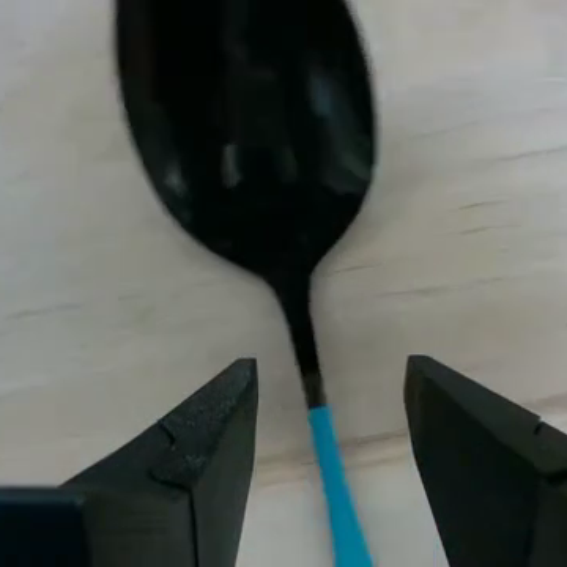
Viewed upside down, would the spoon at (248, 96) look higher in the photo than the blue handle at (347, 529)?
no
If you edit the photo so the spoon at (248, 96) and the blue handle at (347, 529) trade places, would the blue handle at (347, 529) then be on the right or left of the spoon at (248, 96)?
left
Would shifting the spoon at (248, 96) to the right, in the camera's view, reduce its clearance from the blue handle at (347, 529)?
yes
